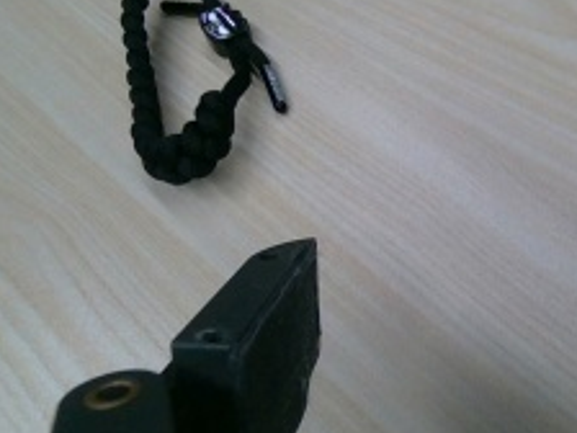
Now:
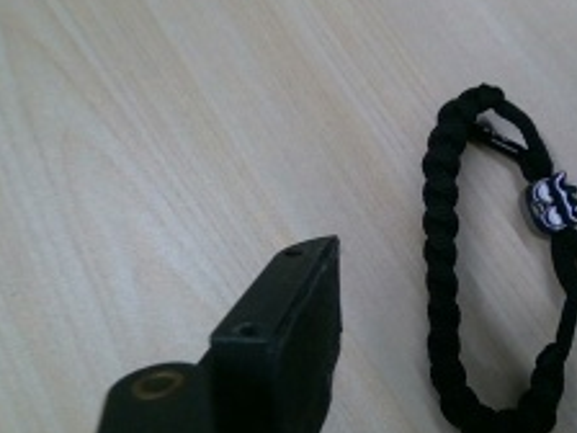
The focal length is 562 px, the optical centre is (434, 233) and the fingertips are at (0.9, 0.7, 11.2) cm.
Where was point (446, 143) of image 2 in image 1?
[131, 0]
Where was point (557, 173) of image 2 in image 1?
[218, 2]
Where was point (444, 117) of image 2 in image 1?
out of view
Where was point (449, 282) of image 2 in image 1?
[148, 89]
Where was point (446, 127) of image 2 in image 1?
out of view
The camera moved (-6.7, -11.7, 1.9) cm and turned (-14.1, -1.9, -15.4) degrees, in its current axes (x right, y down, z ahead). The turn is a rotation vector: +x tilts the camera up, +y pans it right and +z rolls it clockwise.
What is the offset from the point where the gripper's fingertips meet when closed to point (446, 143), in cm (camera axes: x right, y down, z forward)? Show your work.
Match in image 1: (131, 0)
Lens distortion: small
With the camera's turn undone = (131, 0) rotated by (14.1, 1.9, 15.4) degrees = (209, -264)
Disparity in y = -264 - 143 = -407 px
Pixels from centre = -264 - 233 = -497 px
Depth = (focal length · move down - pixels from centre · move ahead) / disparity = (562 · (-11.7) - (-497) · 1.9) / (-407) = (-6575.4 - (-944.3)) / (-407) = -5631.1 / (-407) = 13.8 cm
Right of the camera = (x - centre x) · depth / focal length = (446 - 434) · 13.8 / 562 = 0.3 cm
Down from the camera = (y - centre y) · depth / focal length = (143 - 233) · 13.8 / 562 = -2.2 cm
Offset = (right, down, depth) - fingertips = (0.3, -2.2, 13.8) - (0.9, 0.7, 11.2) = (-0.6, -2.9, 2.6) cm
If I closed now, would that point be between the fingertips? no
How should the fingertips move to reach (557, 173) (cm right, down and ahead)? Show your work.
Match in image 1: (218, 2)
Lens distortion: small
With the camera's turn undone = (218, 2) rotated by (14.1, 1.9, 15.4) degrees = (305, -235)
Disparity in y = -235 - 173 = -408 px
Pixels from centre = -235 - 233 = -468 px
Depth = (focal length · move down - pixels from centre · move ahead) / disparity = (562 · (-11.7) - (-468) · 1.9) / (-408) = (-6575.4 - (-889.2)) / (-408) = -5686.2 / (-408) = 13.9 cm
Right of the camera = (x - centre x) · depth / focal length = (557 - 434) · 13.9 / 562 = 3.0 cm
Down from the camera = (y - centre y) · depth / focal length = (173 - 233) · 13.9 / 562 = -1.5 cm
Offset = (right, down, depth) - fingertips = (3.0, -1.5, 13.9) - (0.9, 0.7, 11.2) = (2.1, -2.2, 2.7) cm
If I closed now, would that point be between the fingertips? no
